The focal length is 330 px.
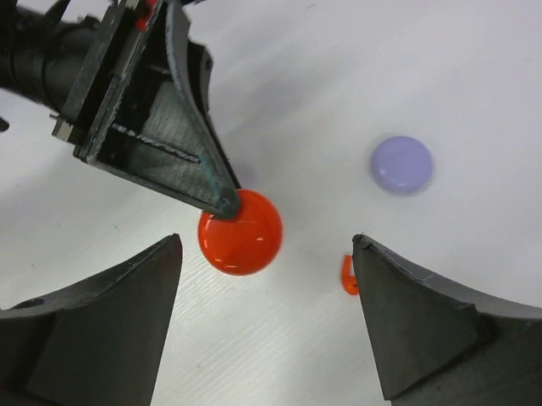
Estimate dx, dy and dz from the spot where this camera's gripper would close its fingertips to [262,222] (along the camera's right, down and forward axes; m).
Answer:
(-0.003, -0.006, 0.035)

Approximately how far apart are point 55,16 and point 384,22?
288mm

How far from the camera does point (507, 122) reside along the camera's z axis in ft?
0.925

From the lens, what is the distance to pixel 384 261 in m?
0.110

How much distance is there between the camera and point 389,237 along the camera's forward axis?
271mm

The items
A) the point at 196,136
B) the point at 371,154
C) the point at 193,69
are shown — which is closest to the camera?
the point at 196,136

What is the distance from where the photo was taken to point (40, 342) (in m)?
0.057

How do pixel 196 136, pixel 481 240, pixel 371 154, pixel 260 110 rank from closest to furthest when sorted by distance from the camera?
pixel 196 136 < pixel 481 240 < pixel 371 154 < pixel 260 110

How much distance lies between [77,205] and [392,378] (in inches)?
12.97

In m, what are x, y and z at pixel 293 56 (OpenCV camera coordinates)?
(0.023, -0.152, 0.338)

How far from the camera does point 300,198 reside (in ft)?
0.963

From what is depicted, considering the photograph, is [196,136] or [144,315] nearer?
[144,315]

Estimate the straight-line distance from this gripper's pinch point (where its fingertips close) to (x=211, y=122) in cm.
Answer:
10.5

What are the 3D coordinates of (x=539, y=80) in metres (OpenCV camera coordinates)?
(0.236, -0.108, 0.288)

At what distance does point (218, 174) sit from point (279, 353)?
6.34 inches

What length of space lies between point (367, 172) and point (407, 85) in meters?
0.095

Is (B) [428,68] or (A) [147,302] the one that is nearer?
(A) [147,302]

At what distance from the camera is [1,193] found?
13.79 inches

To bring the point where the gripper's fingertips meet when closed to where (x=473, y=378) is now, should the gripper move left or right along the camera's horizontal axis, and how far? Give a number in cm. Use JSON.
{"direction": "right", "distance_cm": 4.2}

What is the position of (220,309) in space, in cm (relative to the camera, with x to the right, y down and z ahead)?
(-4.2, 8.9, 27.8)

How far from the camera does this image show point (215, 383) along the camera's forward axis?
0.262 metres

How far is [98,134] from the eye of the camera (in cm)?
17.1

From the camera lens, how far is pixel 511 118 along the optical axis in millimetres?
282

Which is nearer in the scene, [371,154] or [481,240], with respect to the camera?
[481,240]

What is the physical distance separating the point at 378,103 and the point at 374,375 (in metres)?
0.232

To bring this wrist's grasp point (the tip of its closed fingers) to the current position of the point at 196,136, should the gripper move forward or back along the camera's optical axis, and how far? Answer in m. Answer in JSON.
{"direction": "forward", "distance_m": 0.030}

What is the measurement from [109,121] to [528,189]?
308 millimetres
